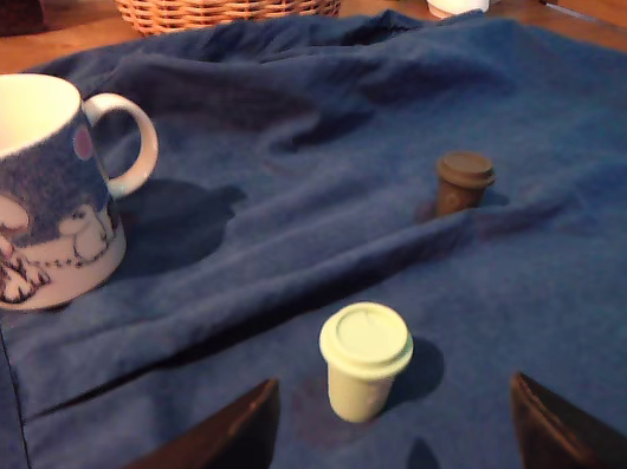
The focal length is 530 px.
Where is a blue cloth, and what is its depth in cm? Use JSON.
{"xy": [581, 282], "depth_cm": 30.5}
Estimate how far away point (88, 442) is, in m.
0.20
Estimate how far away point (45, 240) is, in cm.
23.0
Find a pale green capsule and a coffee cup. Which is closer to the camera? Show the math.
Pale green capsule: at (366, 359), depth ≈ 19.6 cm
Coffee cup: at (49, 188), depth ≈ 22.0 cm
Depths: 19.6 < 22.0
Closer: pale green capsule
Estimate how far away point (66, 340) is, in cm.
23.3
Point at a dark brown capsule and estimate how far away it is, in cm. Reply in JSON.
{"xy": [464, 182], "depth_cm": 31.0}
